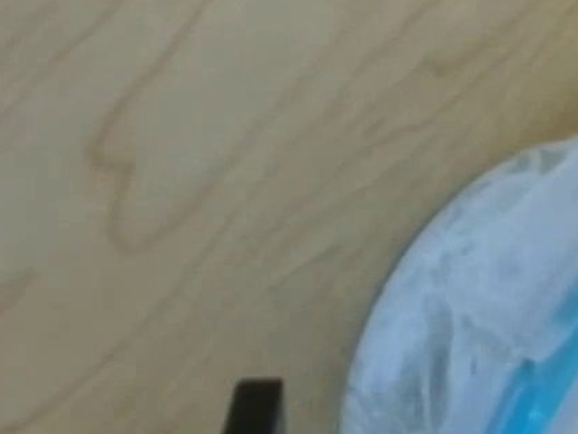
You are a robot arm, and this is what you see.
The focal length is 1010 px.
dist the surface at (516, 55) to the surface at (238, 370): 0.105 m
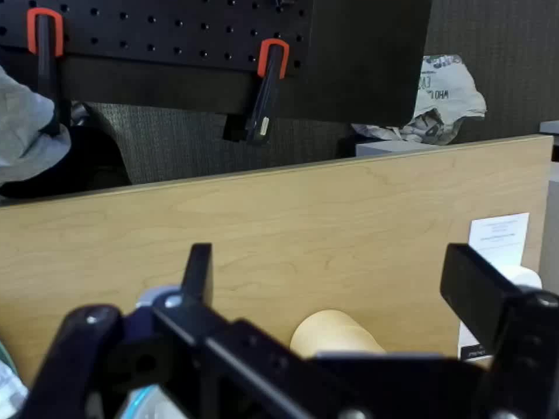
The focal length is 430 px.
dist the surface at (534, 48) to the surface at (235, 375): 1.741 m
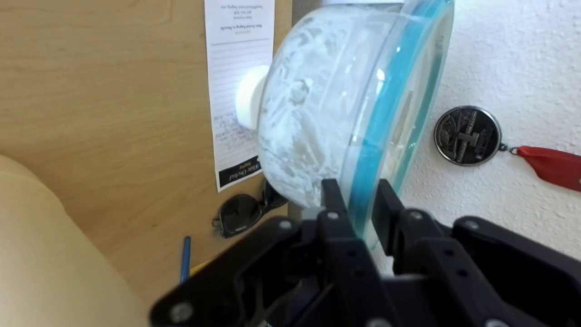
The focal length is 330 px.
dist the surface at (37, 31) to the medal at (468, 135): 0.432 m
